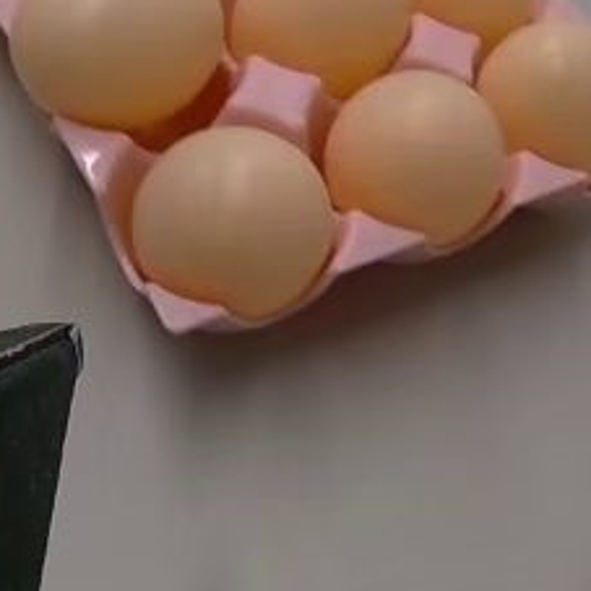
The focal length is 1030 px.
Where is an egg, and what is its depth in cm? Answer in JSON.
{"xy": [233, 222], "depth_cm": 19.6}
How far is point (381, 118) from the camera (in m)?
0.216
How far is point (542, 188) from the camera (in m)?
0.230
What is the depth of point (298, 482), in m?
0.202
